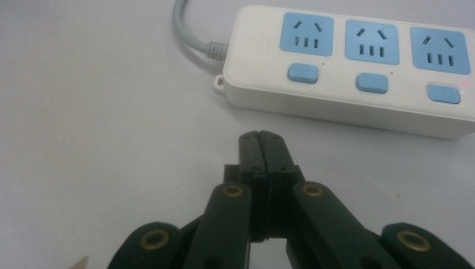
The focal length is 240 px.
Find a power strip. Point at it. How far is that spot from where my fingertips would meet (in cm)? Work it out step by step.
Where the fingertips would meet: pixel (256, 148), depth ≈ 11.2 cm
Power strip: pixel (376, 73), depth ≈ 14.9 cm
Forward = object depth − fingertip depth = 14.9 − 11.2 = 3.7 cm
Right of the fingertips ≈ 7.7 cm
Down from the fingertips ≈ -4.4 cm
Straight-line distance = √(forward² + right² + down²) = √(3.7² + 7.7² + (-4.4)²) = 9.6 cm
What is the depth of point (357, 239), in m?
0.054
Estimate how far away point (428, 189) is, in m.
0.153
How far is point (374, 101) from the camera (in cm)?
14.3
